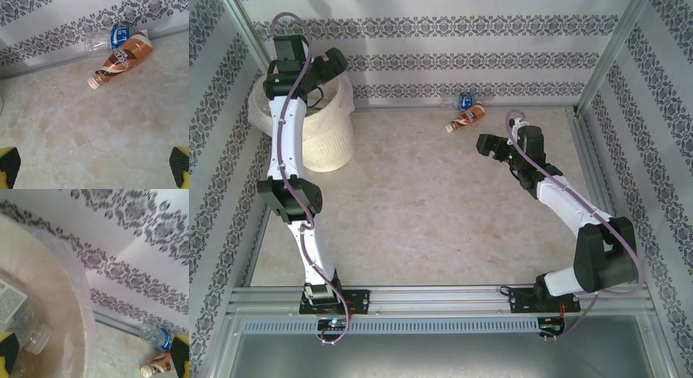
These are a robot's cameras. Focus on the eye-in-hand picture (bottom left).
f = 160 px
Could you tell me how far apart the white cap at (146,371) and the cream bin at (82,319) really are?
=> 43.8 cm.
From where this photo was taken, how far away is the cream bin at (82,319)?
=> 15.5 cm.
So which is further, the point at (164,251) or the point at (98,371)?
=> The point at (98,371).
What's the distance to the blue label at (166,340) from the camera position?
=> 53.6 cm.
